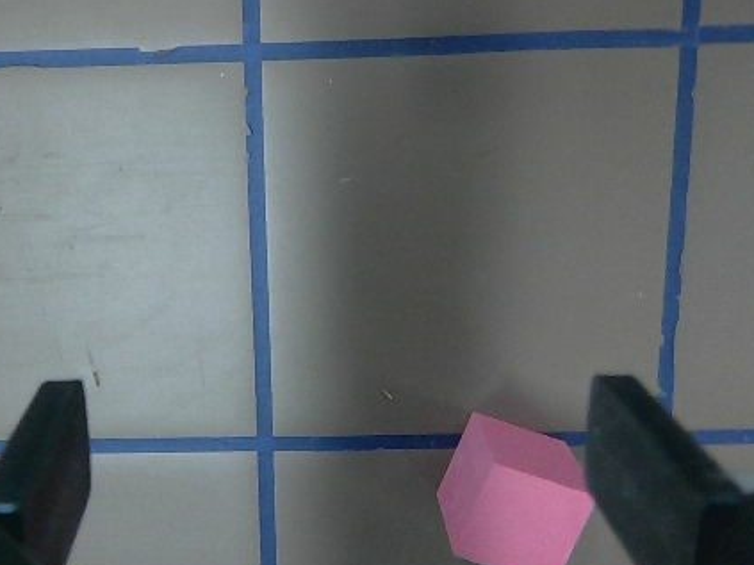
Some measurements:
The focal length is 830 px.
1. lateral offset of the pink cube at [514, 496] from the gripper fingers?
11.0 cm right
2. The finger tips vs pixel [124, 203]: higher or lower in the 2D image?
lower
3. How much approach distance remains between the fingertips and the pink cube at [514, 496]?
25.6 cm
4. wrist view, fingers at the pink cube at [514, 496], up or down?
down
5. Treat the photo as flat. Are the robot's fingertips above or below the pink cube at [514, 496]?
above
